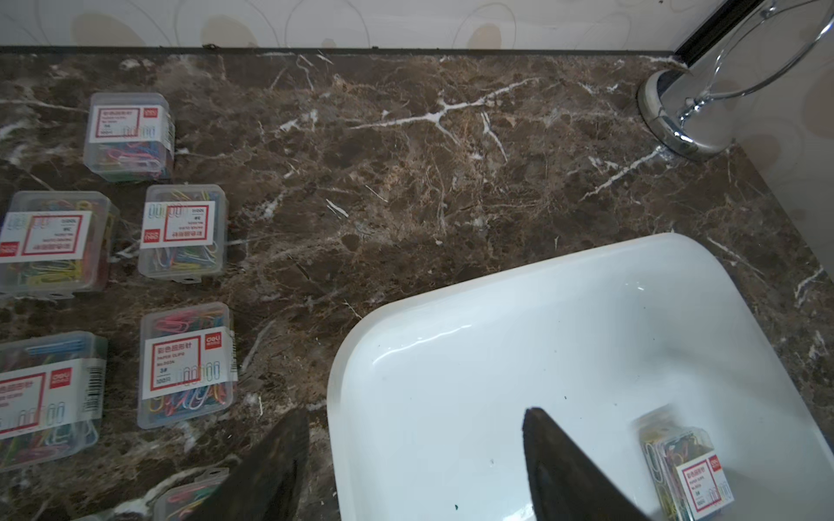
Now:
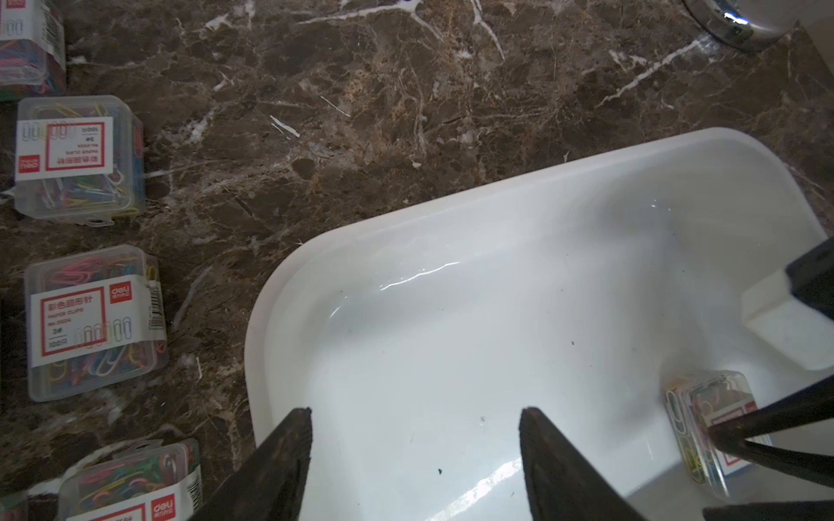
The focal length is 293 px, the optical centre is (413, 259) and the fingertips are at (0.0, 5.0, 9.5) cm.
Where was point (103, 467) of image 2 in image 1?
[185, 489]
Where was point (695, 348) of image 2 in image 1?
[666, 407]
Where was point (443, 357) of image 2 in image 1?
[461, 405]
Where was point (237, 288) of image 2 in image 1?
[295, 339]
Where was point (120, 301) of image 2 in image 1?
[213, 348]
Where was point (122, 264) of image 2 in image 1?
[210, 317]
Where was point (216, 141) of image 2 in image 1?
[283, 218]
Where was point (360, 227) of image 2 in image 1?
[406, 303]
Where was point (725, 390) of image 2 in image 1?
[693, 444]
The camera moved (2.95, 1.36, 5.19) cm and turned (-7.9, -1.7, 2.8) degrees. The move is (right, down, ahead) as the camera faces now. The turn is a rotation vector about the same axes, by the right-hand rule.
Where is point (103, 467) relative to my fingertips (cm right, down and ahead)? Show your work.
Same point in image 1: (185, 489)
Lens distortion: small
Corrected for the turn = (185, 489) rotated by (7.9, 1.7, -2.8) degrees = (228, 435)
Parallax in x = 228 - 103 = 125 px
Pixels from centre = 228 - 413 = -185 px
Depth = (focal length * move right - pixels from centre * move ahead) / parallax = (293 * 2.95 - (-185) * 5.19) / 125 = (864.35 - (-960.15)) / 125 = 1824.5 / 125 = 14.6 cm
Right of the camera: about -15.6 cm
Down from the camera: about 9.8 cm
Offset = (right, down, depth) - fingertips = (-15.6, 9.8, 14.6) - (0.0, 5.0, 9.5) = (-15.6, 4.8, 5.1) cm
Between the fingers? no
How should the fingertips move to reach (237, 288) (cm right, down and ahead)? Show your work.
Same point in image 1: (295, 339)
Lens distortion: small
Corrected for the turn = (295, 339) rotated by (7.9, 1.7, -2.8) degrees = (311, 301)
Parallax in x = 311 - 237 = 74 px
Pixels from centre = 311 - 413 = -102 px
Depth = (focal length * move right - pixels from centre * move ahead) / parallax = (293 * 2.95 - (-102) * 5.19) / 74 = (864.35 - (-529.38)) / 74 = 1393.73 / 74 = 18.8 cm
Right of the camera: about -11.3 cm
Down from the camera: about 1.7 cm
Offset = (right, down, depth) - fingertips = (-11.3, 1.7, 18.8) - (0.0, 5.0, 9.5) = (-11.3, -3.3, 9.3) cm
Between the fingers? no
